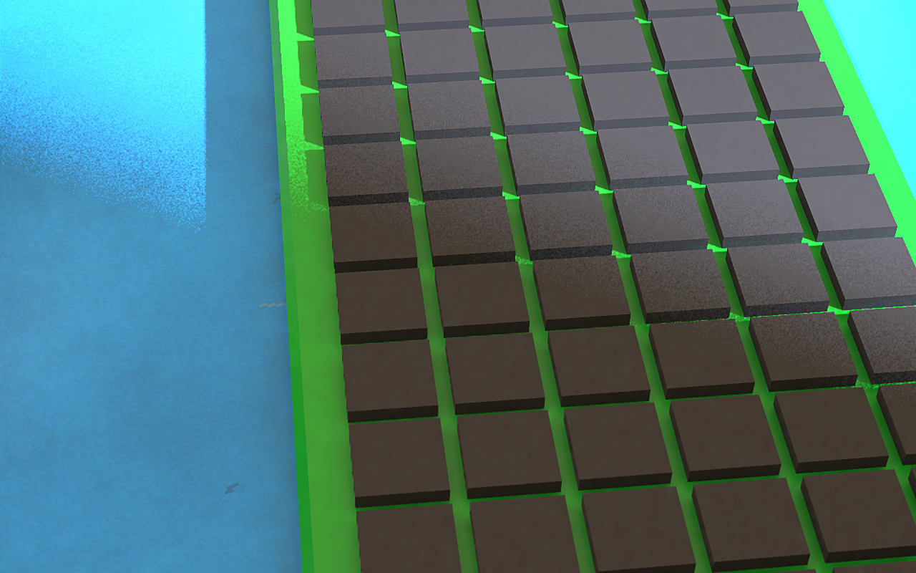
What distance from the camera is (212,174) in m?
0.366

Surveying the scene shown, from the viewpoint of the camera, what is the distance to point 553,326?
12.36 inches

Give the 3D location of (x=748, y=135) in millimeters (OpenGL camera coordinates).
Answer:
(61, 31, -352)

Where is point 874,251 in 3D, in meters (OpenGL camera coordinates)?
(0.081, 0.007, -0.327)

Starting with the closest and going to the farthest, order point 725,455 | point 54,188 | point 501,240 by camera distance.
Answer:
point 725,455
point 501,240
point 54,188

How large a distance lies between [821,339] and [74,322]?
0.144m

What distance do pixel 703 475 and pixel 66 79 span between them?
0.604ft

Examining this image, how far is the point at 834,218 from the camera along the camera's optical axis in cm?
33.4

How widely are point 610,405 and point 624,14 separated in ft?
0.392

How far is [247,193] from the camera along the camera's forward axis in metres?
0.362

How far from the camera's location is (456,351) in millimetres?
306

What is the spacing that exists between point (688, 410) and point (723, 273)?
0.129 ft

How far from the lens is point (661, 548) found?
0.904 feet

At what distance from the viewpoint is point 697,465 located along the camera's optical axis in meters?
0.288

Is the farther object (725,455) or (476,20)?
(476,20)

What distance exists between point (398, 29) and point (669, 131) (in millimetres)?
68

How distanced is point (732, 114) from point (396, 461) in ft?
0.388

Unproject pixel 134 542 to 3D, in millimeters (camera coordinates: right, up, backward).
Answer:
(-56, -45, -295)

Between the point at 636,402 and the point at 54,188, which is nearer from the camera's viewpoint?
the point at 636,402

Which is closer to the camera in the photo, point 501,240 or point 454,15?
point 501,240

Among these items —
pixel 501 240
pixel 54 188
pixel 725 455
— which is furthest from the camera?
pixel 54 188

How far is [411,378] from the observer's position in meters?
0.301

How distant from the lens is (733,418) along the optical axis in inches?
11.65
